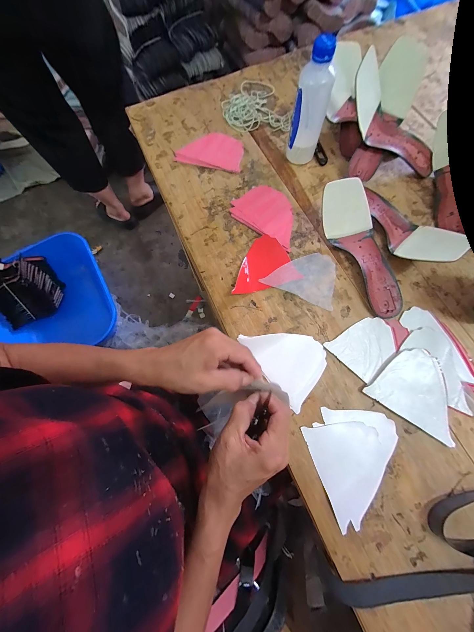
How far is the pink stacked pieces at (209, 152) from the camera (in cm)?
50.5
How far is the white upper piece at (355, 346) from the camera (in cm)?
38.0
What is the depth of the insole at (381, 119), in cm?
44.4
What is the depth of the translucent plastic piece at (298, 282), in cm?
42.0
